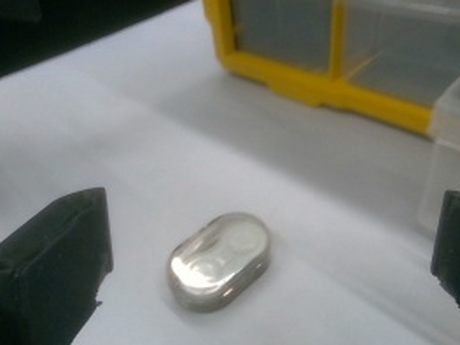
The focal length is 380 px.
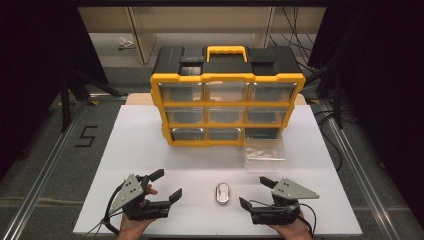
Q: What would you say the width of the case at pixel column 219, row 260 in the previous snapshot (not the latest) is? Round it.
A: 4 cm
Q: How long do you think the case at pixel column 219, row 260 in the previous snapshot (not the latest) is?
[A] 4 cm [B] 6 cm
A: B
